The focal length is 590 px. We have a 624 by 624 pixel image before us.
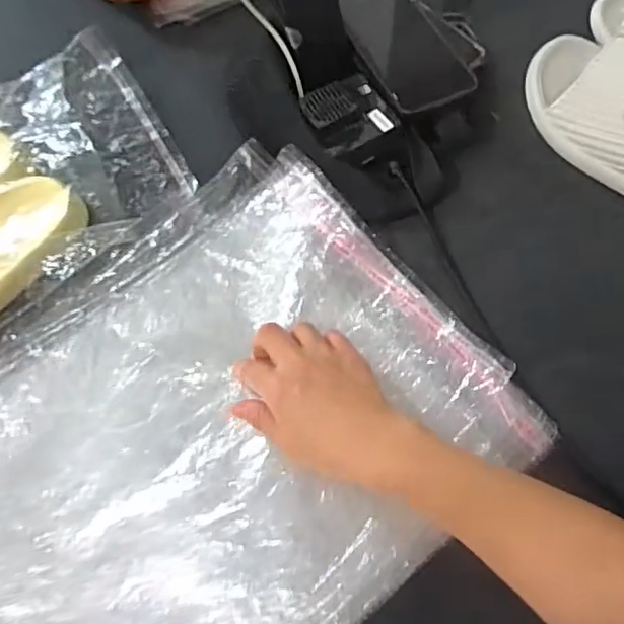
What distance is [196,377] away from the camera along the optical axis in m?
0.472

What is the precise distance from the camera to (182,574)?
403 mm

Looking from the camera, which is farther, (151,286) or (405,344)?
(151,286)

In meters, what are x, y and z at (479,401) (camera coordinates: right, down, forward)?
(0.118, 0.062, 0.389)

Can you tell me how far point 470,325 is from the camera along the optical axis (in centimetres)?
42.6

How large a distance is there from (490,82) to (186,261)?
31.9 centimetres

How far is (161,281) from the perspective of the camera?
50.4cm

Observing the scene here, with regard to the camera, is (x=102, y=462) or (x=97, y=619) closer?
(x=97, y=619)

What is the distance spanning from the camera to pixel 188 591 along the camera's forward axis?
1.302 ft

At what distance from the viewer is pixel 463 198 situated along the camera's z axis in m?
0.487

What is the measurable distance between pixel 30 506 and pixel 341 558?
9.11 inches

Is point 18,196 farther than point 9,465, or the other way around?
point 18,196

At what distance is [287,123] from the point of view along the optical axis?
0.527 m

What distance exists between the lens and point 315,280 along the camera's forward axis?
1.537 ft

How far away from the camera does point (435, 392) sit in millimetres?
406

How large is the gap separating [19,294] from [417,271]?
1.063ft

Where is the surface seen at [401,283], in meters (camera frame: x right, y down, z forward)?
(0.073, -0.022, 0.450)

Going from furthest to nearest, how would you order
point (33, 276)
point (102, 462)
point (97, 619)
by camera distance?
point (33, 276)
point (102, 462)
point (97, 619)

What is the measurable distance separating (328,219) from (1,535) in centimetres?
32.0

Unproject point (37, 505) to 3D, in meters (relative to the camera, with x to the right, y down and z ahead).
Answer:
(-0.186, 0.138, 0.460)

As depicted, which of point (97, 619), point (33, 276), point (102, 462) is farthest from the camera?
point (33, 276)

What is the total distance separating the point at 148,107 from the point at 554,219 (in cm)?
40.5

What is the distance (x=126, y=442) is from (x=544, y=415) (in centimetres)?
30.3
